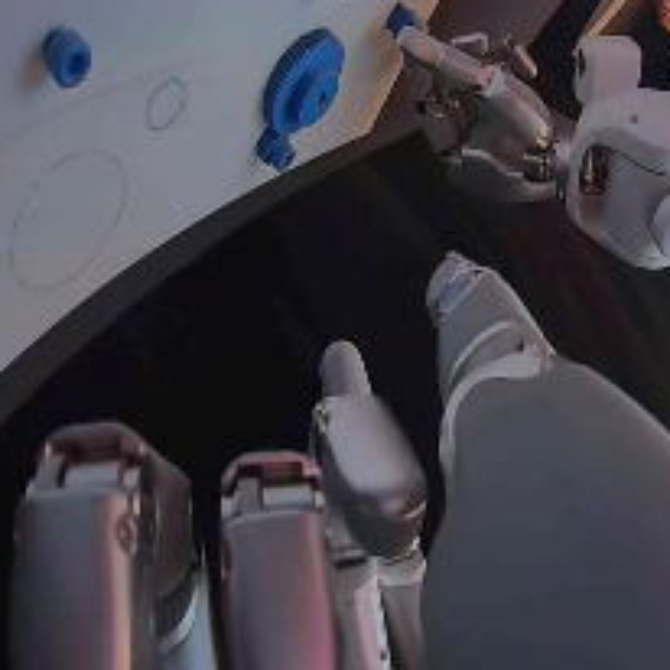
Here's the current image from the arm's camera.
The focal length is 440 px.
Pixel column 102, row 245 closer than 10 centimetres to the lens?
No
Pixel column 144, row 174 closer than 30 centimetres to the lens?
Yes
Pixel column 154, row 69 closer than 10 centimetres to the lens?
No
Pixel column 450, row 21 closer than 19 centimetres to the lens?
No
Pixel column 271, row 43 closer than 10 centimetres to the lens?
No
